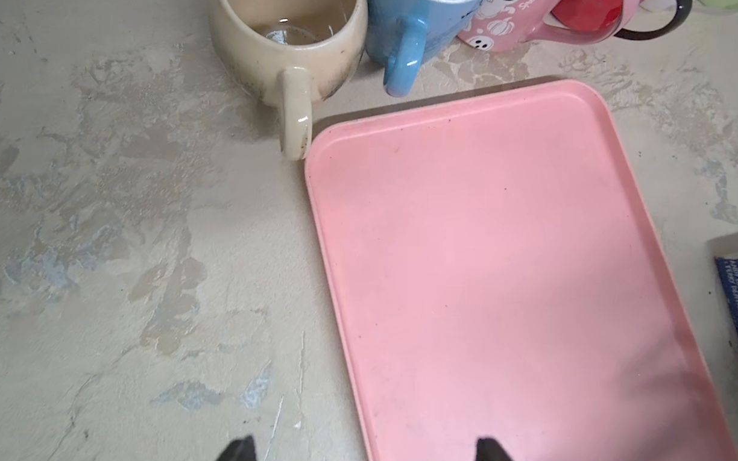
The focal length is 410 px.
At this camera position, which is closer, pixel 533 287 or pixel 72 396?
pixel 72 396

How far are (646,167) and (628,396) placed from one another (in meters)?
0.18

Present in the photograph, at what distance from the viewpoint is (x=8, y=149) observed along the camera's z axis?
0.857 ft

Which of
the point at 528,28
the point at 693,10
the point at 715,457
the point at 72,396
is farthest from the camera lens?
the point at 693,10

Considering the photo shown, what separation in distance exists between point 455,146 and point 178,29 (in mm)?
229

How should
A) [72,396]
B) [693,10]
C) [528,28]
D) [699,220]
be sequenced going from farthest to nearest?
[693,10] > [699,220] > [528,28] > [72,396]

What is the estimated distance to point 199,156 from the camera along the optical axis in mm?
285

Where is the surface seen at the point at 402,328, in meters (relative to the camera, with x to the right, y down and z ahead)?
(0.023, 0.063, 0.294)

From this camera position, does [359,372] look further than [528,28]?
No

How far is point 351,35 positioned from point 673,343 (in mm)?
334

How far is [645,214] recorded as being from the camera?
0.34 metres

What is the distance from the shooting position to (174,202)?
0.910ft

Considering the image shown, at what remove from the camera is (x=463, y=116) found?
1.075ft

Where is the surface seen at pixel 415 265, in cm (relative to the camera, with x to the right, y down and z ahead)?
(3.3, 2.3, 30.2)

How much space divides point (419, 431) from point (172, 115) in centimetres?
26.8

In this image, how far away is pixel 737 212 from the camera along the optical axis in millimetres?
375

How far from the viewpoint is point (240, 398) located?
0.885 ft

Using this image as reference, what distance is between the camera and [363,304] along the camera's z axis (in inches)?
11.43

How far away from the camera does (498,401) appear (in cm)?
30.1

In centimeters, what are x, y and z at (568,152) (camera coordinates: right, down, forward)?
(17.0, -6.4, 34.3)

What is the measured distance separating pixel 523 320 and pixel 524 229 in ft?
0.22

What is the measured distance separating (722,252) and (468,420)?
27.4 centimetres

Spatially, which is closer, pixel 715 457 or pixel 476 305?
pixel 476 305
